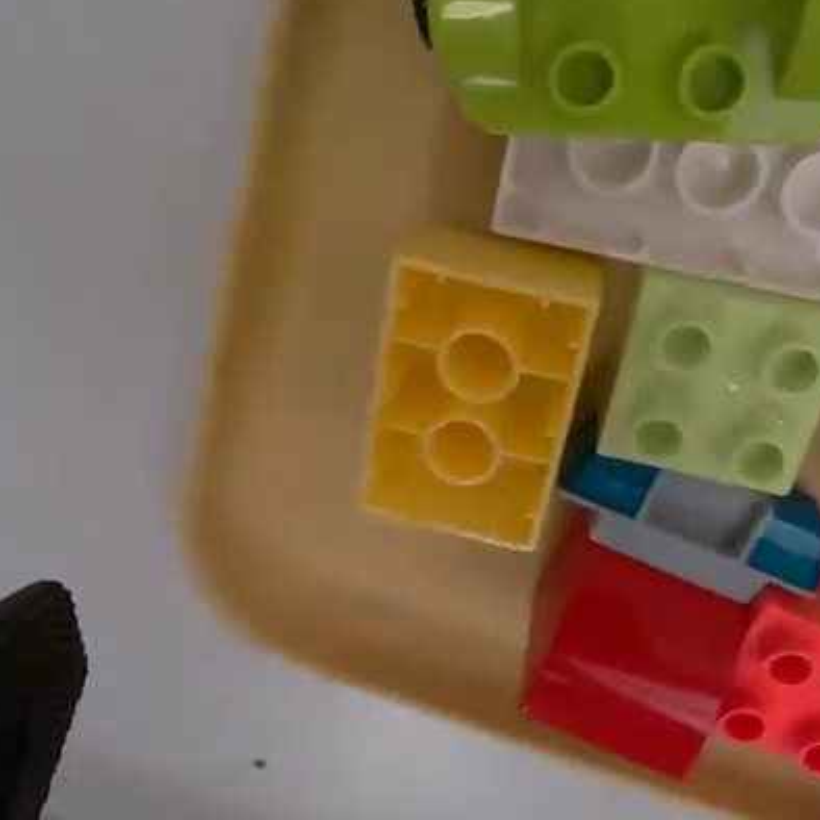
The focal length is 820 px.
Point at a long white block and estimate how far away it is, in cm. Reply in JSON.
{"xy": [733, 198], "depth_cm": 13.0}
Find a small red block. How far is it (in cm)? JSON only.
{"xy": [798, 679], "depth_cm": 15.5}
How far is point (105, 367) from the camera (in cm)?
17.8
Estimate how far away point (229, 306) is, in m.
0.164
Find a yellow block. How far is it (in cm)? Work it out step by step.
Pixel: (481, 388)
Edges: (441, 529), (506, 242)
Apparent span = sqrt((506 - 441)**2 + (529 - 242)**2) = 294 px
True span ~ 5.3 cm
Depth = focal length * true span / apparent span = 820 * 5.3 / 294 = 14.8 cm
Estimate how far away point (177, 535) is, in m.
0.182
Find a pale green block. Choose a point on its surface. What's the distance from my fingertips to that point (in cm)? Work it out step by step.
Where the fingertips would meet: at (471, 623), depth ~ 9.5 cm
Pale green block: at (729, 379), depth ~ 13.6 cm
Forward = object depth - fingertip depth = 13.6 - 9.5 = 4.1 cm
Right of the fingertips ~ 4.3 cm
Down from the fingertips ~ -2.6 cm
Total distance = sqrt(forward**2 + right**2 + down**2) = sqrt(4.1**2 + 4.3**2 + (-2.6)**2) = 6.5 cm
